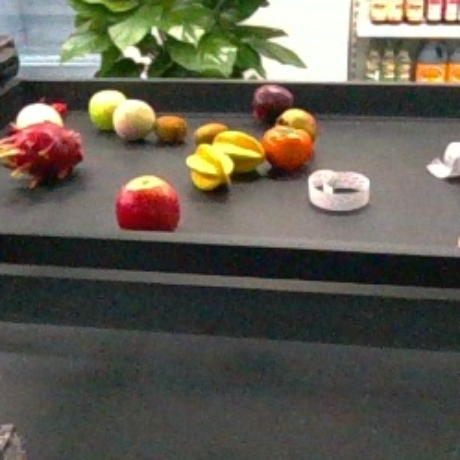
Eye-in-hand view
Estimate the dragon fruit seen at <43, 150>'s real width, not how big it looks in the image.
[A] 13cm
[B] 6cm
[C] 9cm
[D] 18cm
A
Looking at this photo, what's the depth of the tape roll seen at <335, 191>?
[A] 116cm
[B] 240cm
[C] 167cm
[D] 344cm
A
